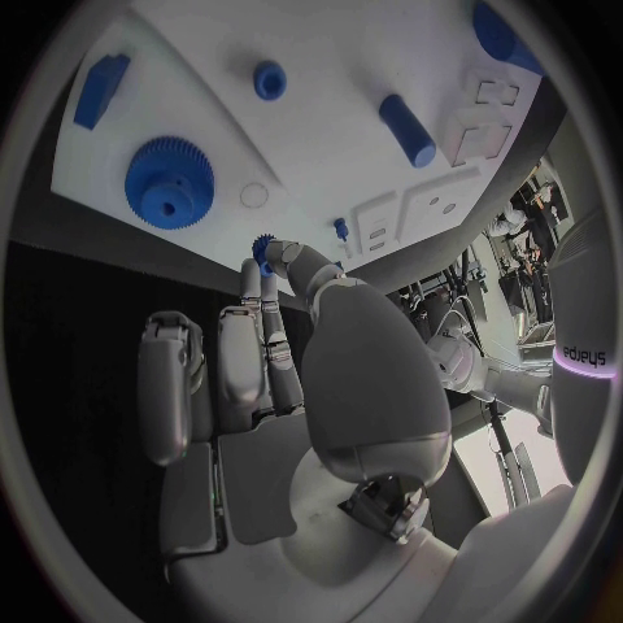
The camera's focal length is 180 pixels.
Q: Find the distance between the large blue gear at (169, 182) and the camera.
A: About 6.9 cm.
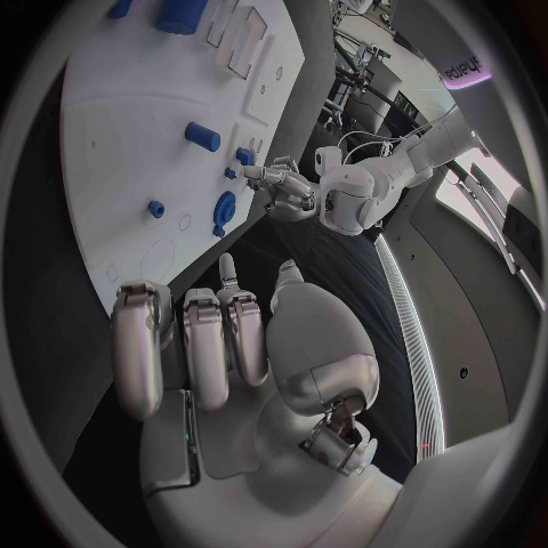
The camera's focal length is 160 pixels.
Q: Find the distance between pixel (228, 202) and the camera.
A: About 27.2 cm.
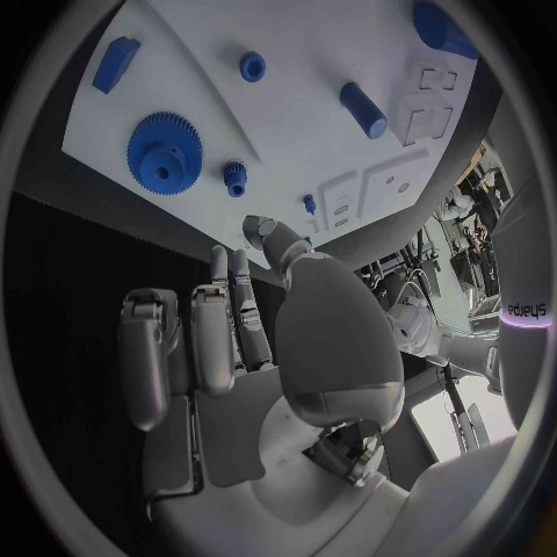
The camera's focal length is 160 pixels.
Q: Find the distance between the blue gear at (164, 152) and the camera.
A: About 7.5 cm.
